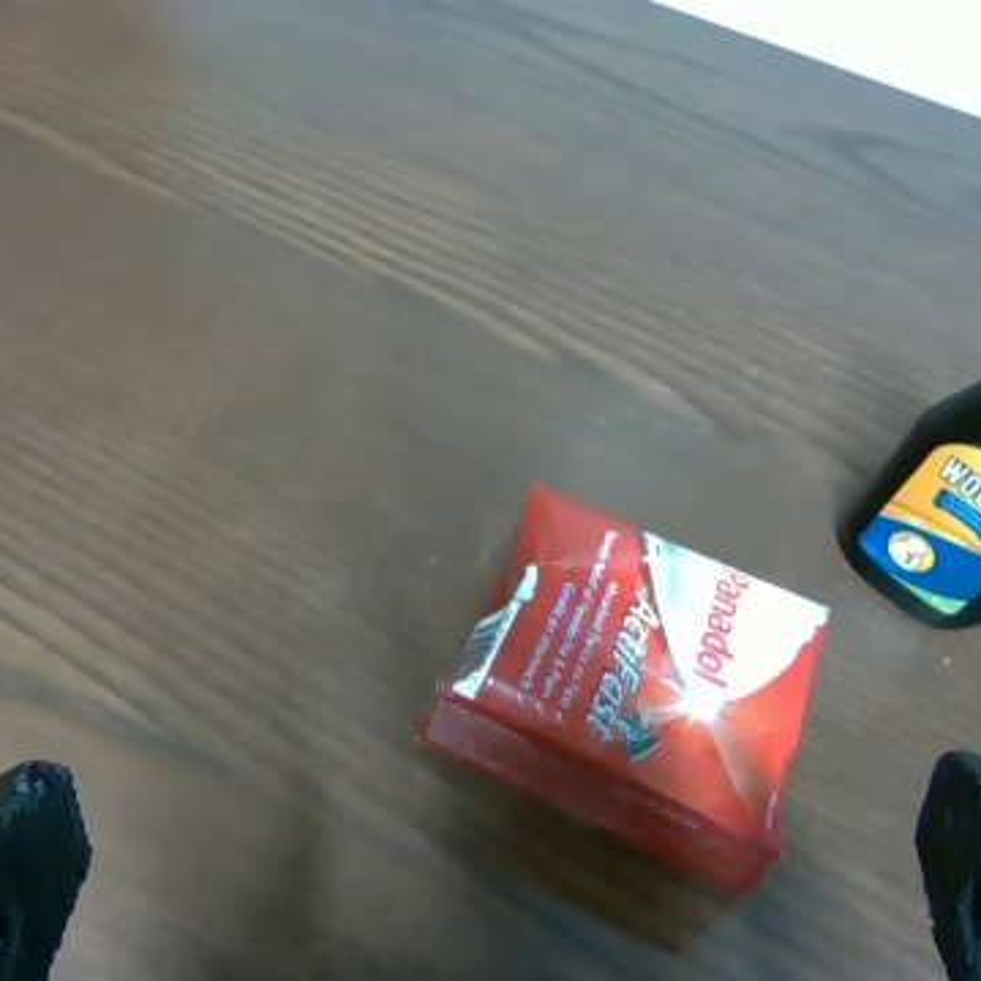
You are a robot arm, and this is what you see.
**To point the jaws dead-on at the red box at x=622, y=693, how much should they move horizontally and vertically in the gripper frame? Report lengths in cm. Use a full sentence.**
To line the gripper up with the red box at x=622, y=693 in its own frame, it should move 3.3 cm to the right and 5.9 cm down.

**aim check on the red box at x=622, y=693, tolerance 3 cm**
no

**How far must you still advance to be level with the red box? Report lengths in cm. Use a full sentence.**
In the gripper's forward direction, the gap from the tips to the red box measures 9.2 cm.

